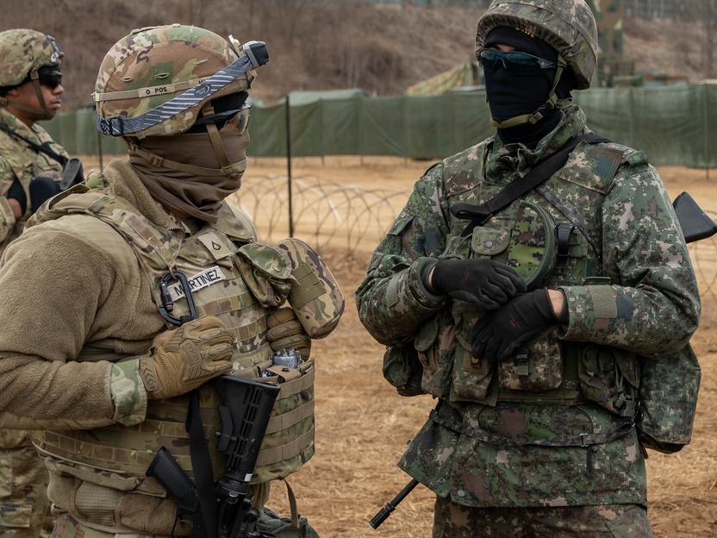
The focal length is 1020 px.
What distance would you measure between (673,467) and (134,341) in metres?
4.45

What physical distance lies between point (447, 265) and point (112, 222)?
0.95 m

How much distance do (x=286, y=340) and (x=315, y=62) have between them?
4788cm

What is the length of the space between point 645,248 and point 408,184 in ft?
66.3

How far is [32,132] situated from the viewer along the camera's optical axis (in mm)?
5229

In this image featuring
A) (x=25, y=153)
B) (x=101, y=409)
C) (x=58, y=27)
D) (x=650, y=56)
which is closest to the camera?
(x=101, y=409)

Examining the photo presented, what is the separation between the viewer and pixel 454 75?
1204 inches

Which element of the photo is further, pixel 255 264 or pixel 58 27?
pixel 58 27

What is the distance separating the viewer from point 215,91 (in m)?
2.65

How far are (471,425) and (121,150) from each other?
29206 millimetres

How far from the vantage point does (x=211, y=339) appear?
2.46 m

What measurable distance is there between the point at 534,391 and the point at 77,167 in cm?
302

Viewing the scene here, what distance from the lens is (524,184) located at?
3.04 metres

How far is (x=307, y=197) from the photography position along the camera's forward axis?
2152cm

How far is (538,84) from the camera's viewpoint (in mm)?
3024

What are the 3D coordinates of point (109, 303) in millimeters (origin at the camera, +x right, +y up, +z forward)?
(-611, -84, 2497)

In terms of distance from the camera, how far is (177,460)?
2.56 m

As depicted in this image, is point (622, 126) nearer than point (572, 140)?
No

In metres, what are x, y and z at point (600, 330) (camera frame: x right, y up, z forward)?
(0.66, -0.17, 2.79)

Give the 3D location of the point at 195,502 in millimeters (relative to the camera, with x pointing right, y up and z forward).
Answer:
(-405, -578, 2516)

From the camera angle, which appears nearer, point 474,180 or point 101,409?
point 101,409

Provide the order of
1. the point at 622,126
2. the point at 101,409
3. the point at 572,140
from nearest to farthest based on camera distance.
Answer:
1. the point at 101,409
2. the point at 572,140
3. the point at 622,126

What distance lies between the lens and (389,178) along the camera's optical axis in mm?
24728
